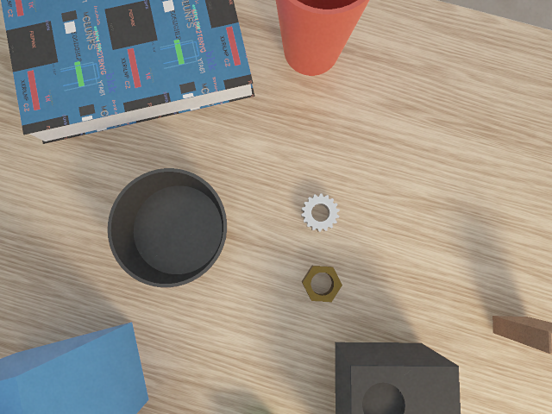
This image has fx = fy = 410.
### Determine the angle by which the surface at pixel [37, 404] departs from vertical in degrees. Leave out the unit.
0

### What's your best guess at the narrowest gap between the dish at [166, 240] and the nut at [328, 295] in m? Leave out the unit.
0.06

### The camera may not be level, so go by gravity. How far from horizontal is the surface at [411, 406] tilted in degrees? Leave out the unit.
0

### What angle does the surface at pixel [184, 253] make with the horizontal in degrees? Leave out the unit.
0

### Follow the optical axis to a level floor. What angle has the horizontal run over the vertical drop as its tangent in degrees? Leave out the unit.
7

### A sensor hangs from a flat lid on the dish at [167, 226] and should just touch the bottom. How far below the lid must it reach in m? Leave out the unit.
0.03

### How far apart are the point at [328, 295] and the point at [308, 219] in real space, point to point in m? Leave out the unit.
0.06

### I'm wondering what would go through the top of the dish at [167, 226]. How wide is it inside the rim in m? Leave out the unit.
0.08

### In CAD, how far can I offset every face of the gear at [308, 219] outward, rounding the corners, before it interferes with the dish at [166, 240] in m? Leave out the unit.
0.06

